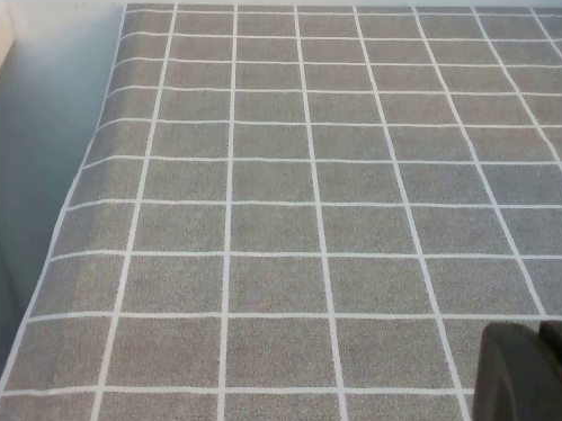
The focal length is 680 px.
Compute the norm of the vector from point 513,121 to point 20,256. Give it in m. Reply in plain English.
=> 0.533m or so.
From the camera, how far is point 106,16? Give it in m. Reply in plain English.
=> Approximately 0.567m.
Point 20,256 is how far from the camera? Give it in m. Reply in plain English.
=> The depth is 0.741m.
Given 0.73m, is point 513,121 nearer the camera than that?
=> yes
